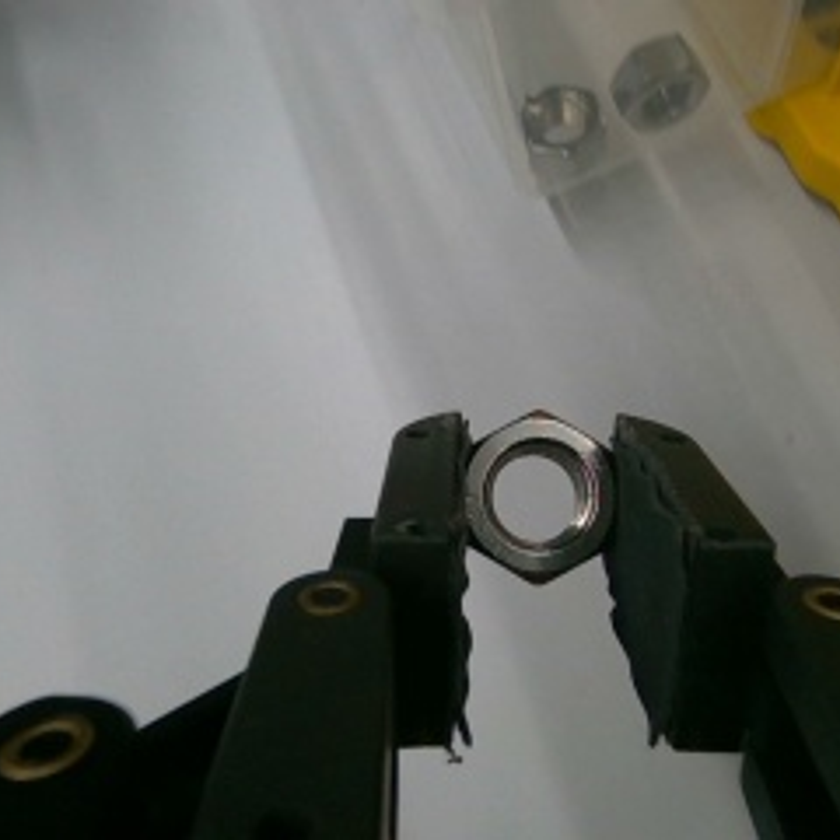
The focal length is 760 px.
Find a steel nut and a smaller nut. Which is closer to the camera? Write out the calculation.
Steel nut: pixel (537, 435), depth ≈ 9.7 cm
Smaller nut: pixel (659, 82), depth ≈ 17.7 cm
Depths: 9.7 < 17.7
Answer: steel nut
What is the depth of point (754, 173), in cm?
21.8
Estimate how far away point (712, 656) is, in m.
0.075
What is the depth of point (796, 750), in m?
0.067
